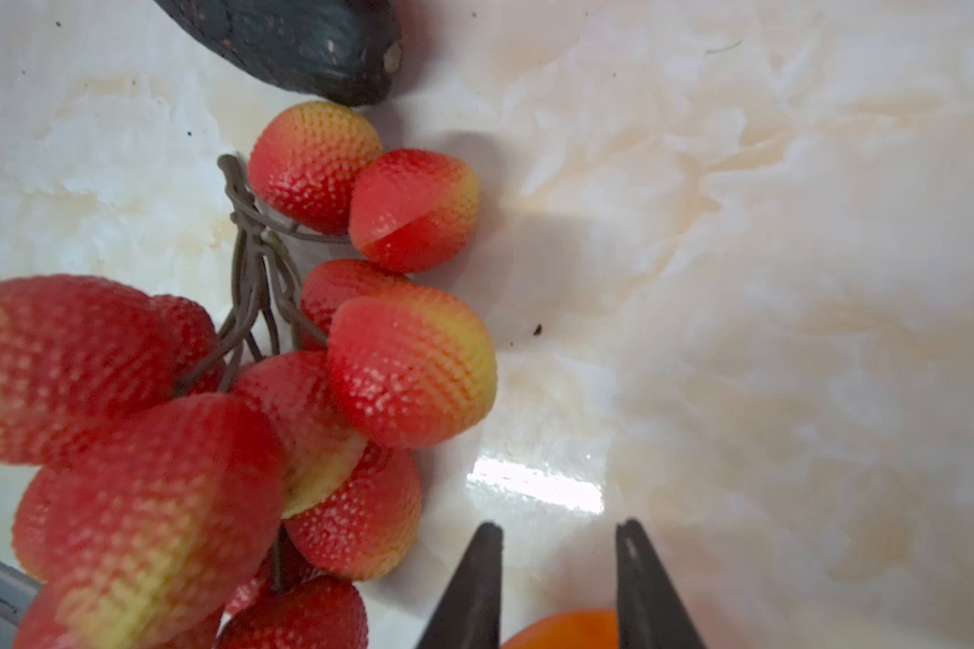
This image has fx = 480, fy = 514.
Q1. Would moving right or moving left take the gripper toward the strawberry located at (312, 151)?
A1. left

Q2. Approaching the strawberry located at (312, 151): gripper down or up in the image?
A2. up

